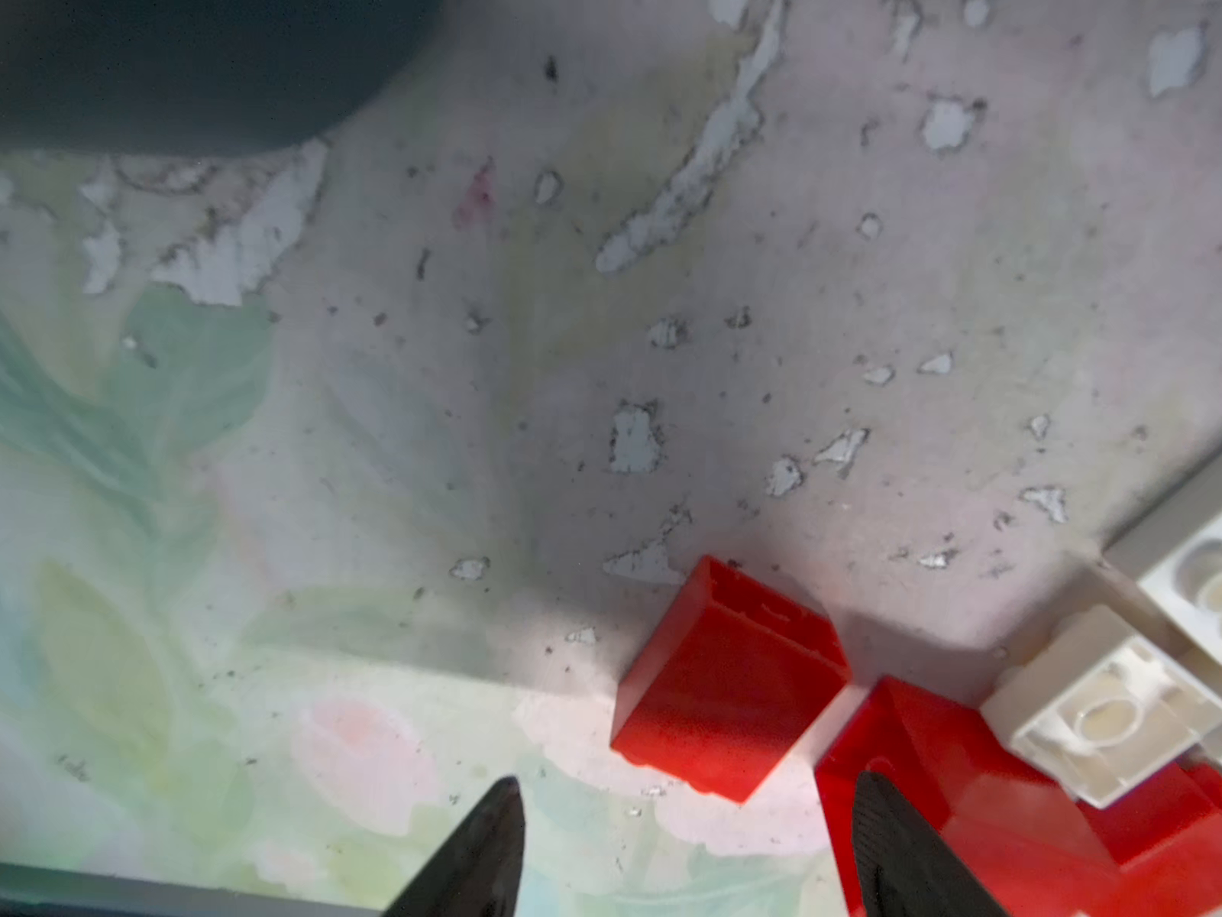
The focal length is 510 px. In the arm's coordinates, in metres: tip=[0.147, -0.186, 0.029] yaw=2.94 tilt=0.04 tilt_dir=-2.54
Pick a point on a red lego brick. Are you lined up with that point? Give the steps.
Red lego brick: at (738, 670)
Spot straight below the gripper: (680, 763)
Gap right in the image ≈ 0.011 m
Gap up in the image ≈ 0.022 m
Image right, in the arm's axes = (cos(yaw), sin(yaw)) = (cos(2.94), sin(2.94)) = (-0.980, 0.200)
Image up, in the arm's axes = (-sin(yaw), cos(yaw)) = (-0.200, -0.980)
Move = gap right × image right + gap up × image up = 0.011 × (-0.980, 0.200) + 0.022 × (-0.200, -0.980) = (-0.015, -0.019) m
Target = tip + move = (0.147, -0.186) + (-0.015, -0.019) = (0.132, -0.205) m
Distance to move = √((-0.015)² + (-0.019)²) = 0.024 m
Lined up (within 0.02 m)? 0.024 ≥ 0.02, so no
